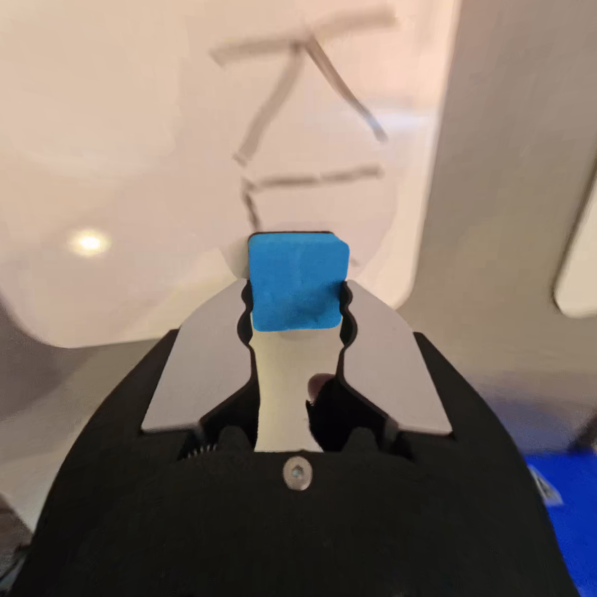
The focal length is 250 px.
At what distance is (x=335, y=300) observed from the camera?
0.135 meters

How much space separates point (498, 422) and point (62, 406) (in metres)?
0.236

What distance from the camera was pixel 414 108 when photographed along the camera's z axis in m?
0.121

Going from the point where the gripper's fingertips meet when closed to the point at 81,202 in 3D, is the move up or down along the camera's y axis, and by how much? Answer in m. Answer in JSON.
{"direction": "up", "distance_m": 0.037}

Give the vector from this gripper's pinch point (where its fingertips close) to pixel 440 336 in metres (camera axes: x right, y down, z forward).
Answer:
(0.110, 0.038, 0.048)

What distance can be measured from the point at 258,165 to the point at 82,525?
0.131m

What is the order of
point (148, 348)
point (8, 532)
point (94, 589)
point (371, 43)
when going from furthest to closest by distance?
point (8, 532)
point (148, 348)
point (371, 43)
point (94, 589)

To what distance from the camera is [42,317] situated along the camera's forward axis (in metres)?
0.138

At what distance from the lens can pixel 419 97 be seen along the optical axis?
0.119 m

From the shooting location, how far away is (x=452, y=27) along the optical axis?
109 mm

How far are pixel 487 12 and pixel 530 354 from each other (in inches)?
9.31

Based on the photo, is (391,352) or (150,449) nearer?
(150,449)

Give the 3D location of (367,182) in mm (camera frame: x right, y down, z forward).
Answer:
(37, -61, 133)

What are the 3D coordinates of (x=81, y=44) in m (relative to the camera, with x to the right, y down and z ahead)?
(-0.081, -0.095, 0.094)

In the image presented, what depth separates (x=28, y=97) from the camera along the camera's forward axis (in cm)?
9.8

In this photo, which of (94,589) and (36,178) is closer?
(94,589)

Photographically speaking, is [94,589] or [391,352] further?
[391,352]

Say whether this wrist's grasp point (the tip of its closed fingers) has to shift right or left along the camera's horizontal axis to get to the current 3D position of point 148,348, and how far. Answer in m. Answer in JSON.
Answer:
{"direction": "left", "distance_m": 0.093}

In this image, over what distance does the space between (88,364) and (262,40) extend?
0.194m

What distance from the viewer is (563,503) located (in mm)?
243

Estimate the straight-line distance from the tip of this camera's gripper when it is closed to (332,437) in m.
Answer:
0.143

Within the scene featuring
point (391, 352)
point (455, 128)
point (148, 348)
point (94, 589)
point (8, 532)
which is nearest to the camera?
point (94, 589)

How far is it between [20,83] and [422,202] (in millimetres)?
185

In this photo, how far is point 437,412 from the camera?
6.6 cm

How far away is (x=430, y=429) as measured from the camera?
0.062 metres

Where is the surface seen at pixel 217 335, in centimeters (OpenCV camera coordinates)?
(-2.9, 1.3, 8.9)

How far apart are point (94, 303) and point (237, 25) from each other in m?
0.147
